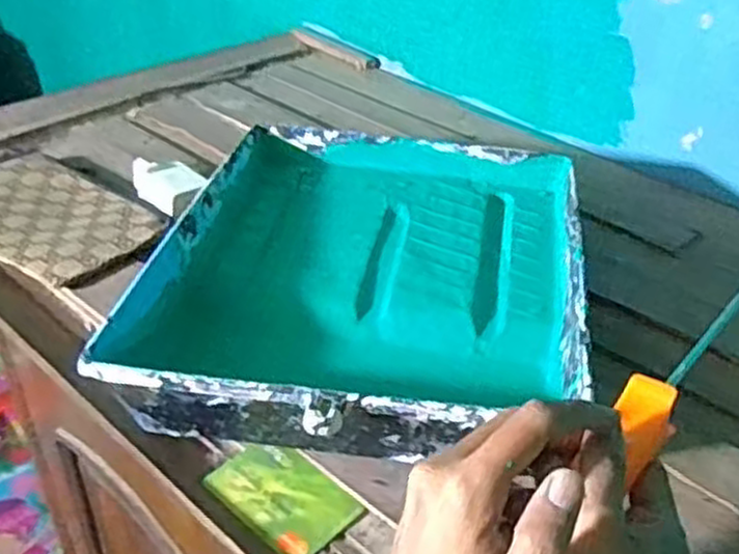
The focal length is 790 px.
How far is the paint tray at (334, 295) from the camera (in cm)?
58.5
